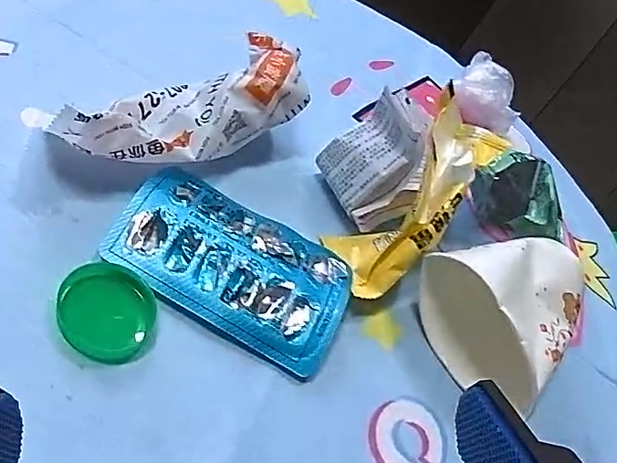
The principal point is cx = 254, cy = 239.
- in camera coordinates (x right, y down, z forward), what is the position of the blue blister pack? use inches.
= (-0.3, 0.6, 8.6)
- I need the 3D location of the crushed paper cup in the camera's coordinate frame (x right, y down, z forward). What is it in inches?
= (4.4, 1.3, 8.6)
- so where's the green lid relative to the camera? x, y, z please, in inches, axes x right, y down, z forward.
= (-2.0, 1.0, 7.9)
